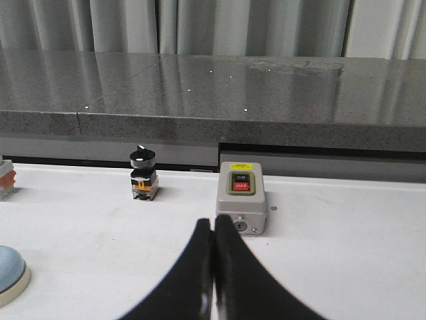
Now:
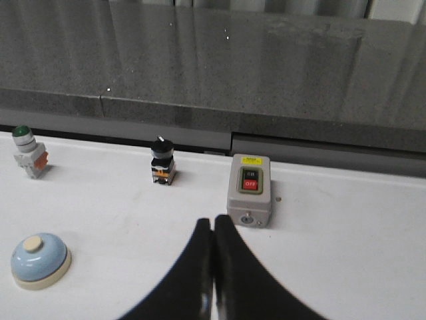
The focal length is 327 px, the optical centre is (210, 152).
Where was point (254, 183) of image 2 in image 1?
[246, 185]
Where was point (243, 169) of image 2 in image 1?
[233, 173]
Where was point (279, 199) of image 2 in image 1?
[274, 208]
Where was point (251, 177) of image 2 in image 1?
[242, 180]
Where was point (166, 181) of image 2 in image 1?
[147, 196]
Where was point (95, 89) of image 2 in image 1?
[72, 107]
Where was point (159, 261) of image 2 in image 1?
[137, 276]
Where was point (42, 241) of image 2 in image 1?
out of view
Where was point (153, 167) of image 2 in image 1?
[133, 179]
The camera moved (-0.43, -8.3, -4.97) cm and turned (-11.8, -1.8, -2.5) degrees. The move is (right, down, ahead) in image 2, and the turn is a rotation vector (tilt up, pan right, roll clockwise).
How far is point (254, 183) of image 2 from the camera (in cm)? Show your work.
In image 1: (246, 185)
Lens distortion: small
Corrected for the turn = (246, 185) rotated by (11.8, 1.8, 2.5) degrees = (256, 119)
Disparity in y = 119 − 183 = -64 px
Pixels from centre = 119 − 152 = -33 px
Depth = (focal length × move down − pixels from centre × move ahead) ÷ disparity = (327 × (-8.3) − (-33) × (-4.97)) ÷ (-64) = (-2714.1 − 164.01) ÷ (-64) = -2878.11 ÷ (-64) = 45.0 cm
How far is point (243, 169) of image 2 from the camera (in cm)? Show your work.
In image 1: (233, 173)
Lens distortion: small
Corrected for the turn = (233, 173) rotated by (11.8, 1.8, 2.5) degrees = (244, 107)
Disparity in y = 107 − 169 = -62 px
Pixels from centre = 107 − 152 = -45 px
Depth = (focal length × move down − pixels from centre × move ahead) ÷ disparity = (327 × (-8.3) − (-45) × (-4.97)) ÷ (-62) = (-2714.1 − 223.65) ÷ (-62) = -2937.75 ÷ (-62) = 47.4 cm
